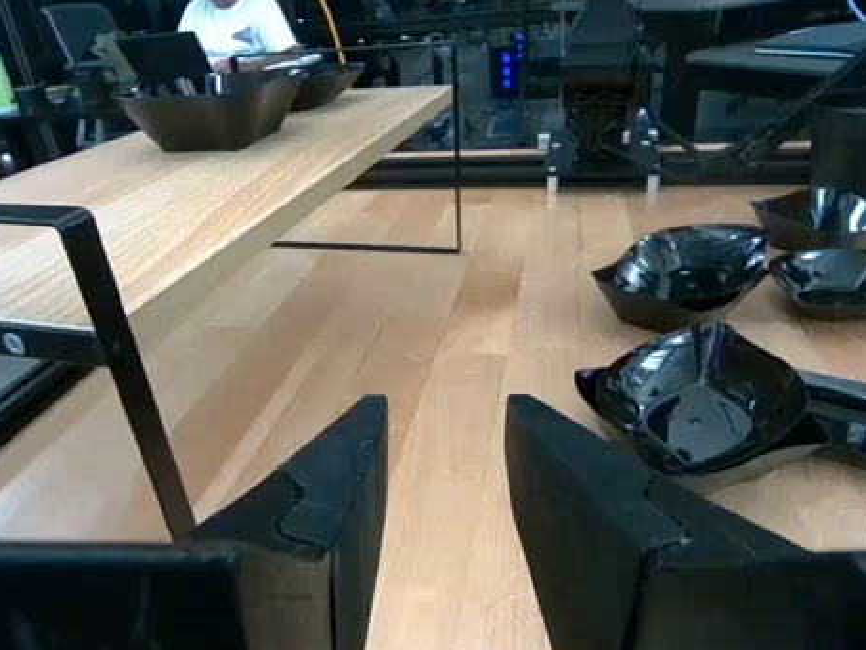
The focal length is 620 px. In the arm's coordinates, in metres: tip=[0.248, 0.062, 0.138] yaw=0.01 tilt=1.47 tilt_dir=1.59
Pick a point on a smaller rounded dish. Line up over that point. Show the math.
Smaller rounded dish: pixel (844, 283)
Going straight down, the gripper lands: below the picture
Gap right in the picture ≈ 0.277 m
Gap up in the picture ≈ 0.281 m
Picture right, in the arm's axes = (cos(yaw), sin(yaw)) = (cos(0.01), sin(0.01)) = (1.000, 0.010)
Picture up, in the arm's axes = (-sin(yaw), cos(yaw)) = (-0.010, 1.000)
Move = gap right × picture right + gap up × picture up = 0.277 × (1.000, 0.010) + 0.281 × (-0.010, 1.000) = (0.274, 0.284) m
Target = tip + move = (0.248, 0.062) + (0.274, 0.284) = (0.522, 0.346) m
Length of the move = √(0.274² + 0.284²) = 0.395 m
Lined up before moving (within 0.02 m)? 0.395 ≥ 0.02, so no
